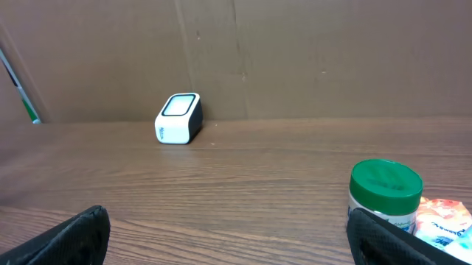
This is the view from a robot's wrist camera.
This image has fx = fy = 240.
Moving straight along its axis, the tool tip reaches the level of the green-lidded jar after 11.8 cm.
The side offset from the fingertips to the green-lidded jar works out to 14.8 cm right.
Looking through the camera, the orange packet is about 25.4 cm away.
The up/down move of the end effector in its own frame that lines it up with the orange packet is 12.1 cm down.
The TCP must translate sideways to align with the orange packet, by 22.3 cm right.
